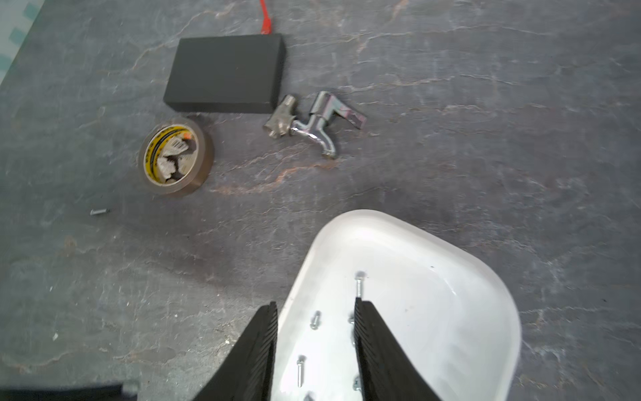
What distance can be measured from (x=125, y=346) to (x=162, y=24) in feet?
1.52

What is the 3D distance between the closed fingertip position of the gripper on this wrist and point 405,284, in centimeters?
17.0

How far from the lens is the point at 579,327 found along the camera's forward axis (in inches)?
8.12

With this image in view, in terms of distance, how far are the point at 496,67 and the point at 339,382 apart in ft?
1.25

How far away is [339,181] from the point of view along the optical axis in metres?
0.27

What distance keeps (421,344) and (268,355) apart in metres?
0.20

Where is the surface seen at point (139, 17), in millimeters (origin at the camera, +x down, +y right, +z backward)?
(-297, -319, -405)

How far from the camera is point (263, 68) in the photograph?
301mm

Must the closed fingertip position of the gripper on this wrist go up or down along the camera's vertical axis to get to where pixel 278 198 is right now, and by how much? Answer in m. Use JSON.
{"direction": "up", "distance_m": 0.045}

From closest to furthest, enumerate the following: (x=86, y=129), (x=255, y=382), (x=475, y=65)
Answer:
(x=255, y=382), (x=475, y=65), (x=86, y=129)

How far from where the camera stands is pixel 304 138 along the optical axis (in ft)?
0.97

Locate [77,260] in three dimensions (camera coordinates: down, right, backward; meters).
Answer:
(0.086, -0.327, -0.308)

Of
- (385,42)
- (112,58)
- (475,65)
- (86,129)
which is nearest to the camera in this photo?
(475,65)

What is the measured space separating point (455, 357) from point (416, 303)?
0.05 metres

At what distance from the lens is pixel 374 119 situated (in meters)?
0.28

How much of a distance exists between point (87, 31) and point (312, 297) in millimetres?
600

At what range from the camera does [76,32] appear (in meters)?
0.42

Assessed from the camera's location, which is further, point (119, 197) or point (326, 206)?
point (119, 197)

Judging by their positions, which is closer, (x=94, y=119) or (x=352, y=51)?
(x=352, y=51)

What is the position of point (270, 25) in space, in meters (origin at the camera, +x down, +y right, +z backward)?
(-0.234, -0.068, -0.337)

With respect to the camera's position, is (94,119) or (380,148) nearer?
(380,148)

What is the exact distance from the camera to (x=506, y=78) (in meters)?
0.27

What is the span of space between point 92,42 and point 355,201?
21.45 inches

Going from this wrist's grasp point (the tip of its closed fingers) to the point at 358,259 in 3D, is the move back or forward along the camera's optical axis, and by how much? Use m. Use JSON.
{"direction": "forward", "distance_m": 0.151}

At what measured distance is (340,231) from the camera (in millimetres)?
220

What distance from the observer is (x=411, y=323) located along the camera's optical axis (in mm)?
225

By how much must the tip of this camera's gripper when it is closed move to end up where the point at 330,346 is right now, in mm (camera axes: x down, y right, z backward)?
(96, 15, -136)
